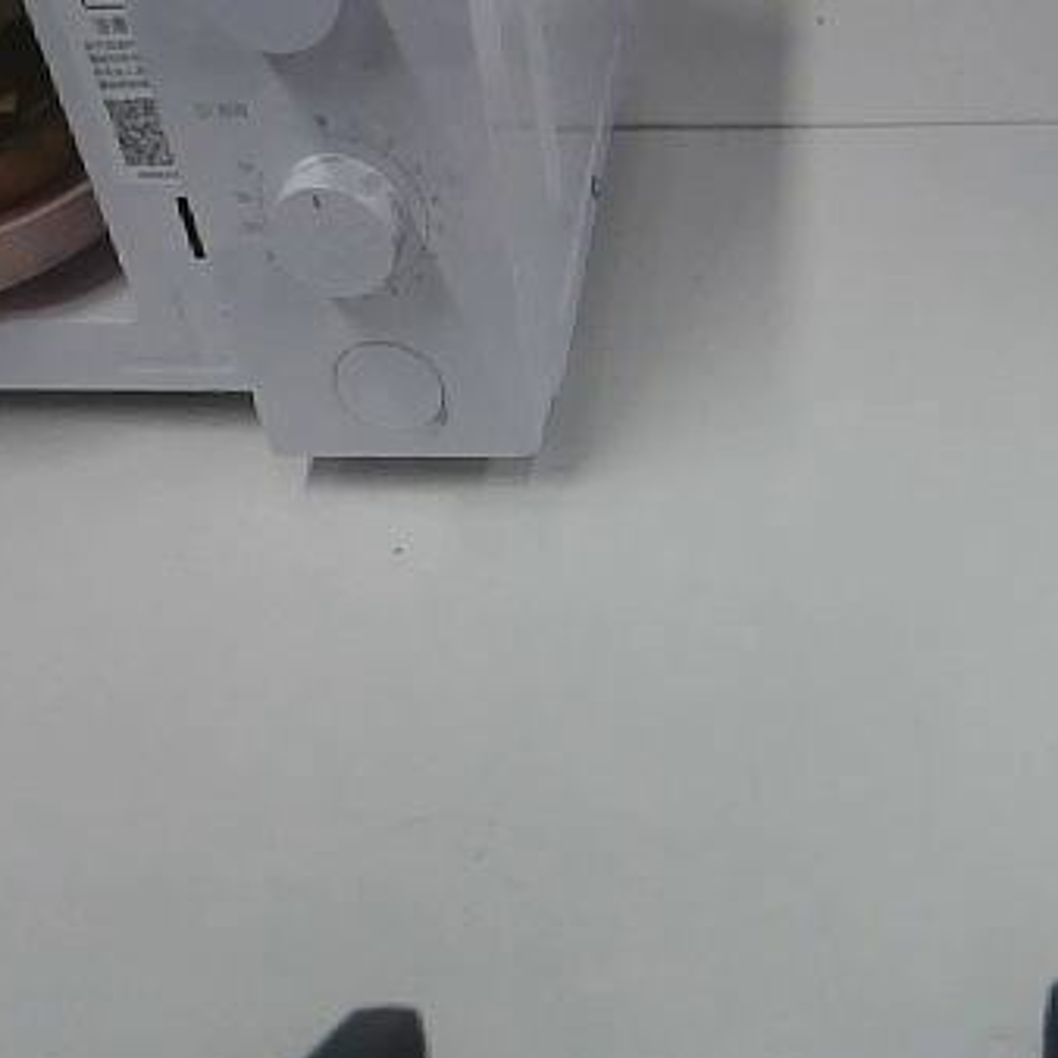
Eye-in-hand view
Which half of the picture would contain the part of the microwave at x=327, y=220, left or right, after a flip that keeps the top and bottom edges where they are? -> right
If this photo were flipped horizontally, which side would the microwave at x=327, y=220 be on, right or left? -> right
